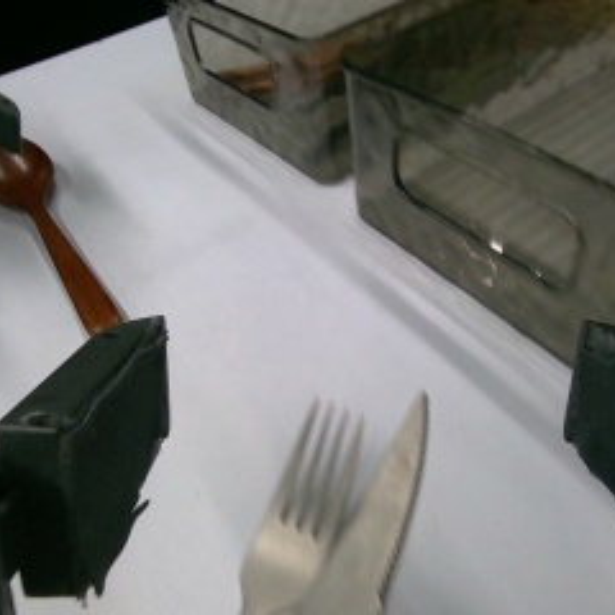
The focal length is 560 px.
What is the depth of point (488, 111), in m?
0.296
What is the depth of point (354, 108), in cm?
22.5
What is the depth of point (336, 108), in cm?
26.2
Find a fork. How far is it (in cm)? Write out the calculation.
Location: (308, 511)
Edges: (271, 502), (340, 532)
Size in pixels = sqrt((340 - 271)^2 + (532 - 502)^2) = 75 px
Real size ≈ 2.4 cm
Distance = focal length * real size / size in pixels = 560 * 2.4 / 75 = 17.9 cm
